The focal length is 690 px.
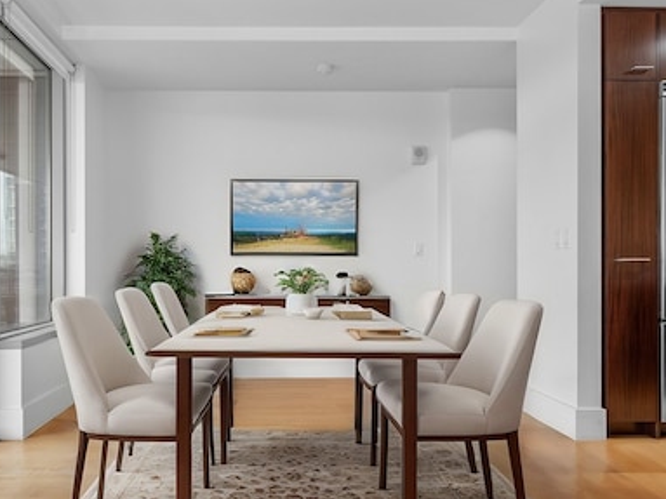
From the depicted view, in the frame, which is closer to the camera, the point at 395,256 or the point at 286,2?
the point at 286,2

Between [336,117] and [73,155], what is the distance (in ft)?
7.77

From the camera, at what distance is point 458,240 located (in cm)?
619

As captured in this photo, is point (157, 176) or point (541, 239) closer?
point (541, 239)

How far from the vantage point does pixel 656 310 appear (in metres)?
4.15

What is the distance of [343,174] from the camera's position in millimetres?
6343

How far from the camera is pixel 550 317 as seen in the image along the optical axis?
173 inches

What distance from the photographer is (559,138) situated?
14.2 feet

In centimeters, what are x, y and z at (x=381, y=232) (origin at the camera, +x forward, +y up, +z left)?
(635, 15, -43)

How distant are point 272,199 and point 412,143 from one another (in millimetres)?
1372

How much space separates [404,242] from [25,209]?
131 inches

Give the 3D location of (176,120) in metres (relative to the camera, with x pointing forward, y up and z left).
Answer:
(6.21, 1.16, 1.42)

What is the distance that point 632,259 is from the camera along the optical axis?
414 cm

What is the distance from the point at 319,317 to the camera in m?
3.47

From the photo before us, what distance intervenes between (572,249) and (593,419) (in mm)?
982

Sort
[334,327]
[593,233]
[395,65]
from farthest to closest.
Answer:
[395,65] > [593,233] > [334,327]

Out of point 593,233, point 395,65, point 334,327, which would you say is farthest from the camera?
point 395,65

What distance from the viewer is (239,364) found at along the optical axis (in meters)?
6.25

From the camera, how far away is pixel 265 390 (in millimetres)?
5570

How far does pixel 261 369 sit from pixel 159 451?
8.66 feet

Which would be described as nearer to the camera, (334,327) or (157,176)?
(334,327)

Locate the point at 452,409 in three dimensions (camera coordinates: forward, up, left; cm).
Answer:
(244, -56, -42)

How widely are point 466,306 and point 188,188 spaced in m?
3.52
